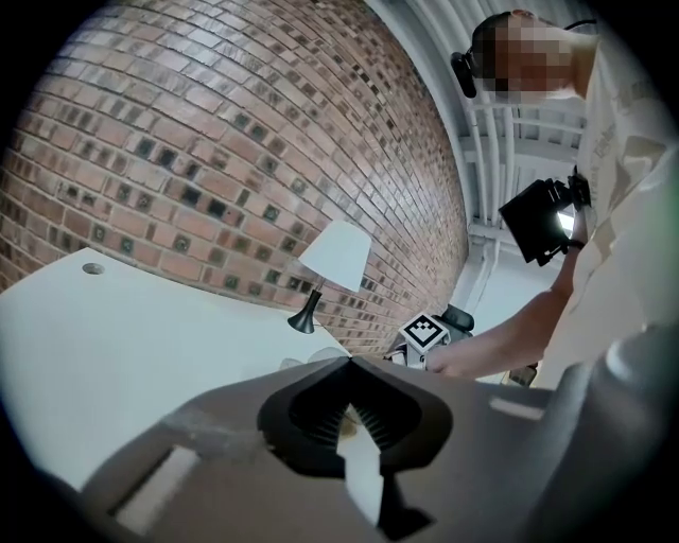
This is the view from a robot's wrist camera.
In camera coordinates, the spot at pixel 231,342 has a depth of 27.8 cm.
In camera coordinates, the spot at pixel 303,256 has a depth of 44.8 cm.
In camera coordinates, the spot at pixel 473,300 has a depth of 197.5 cm.
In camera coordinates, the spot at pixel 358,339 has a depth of 95.2 cm.
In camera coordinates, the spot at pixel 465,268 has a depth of 237.5 cm.
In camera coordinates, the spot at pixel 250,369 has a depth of 24.2 cm.
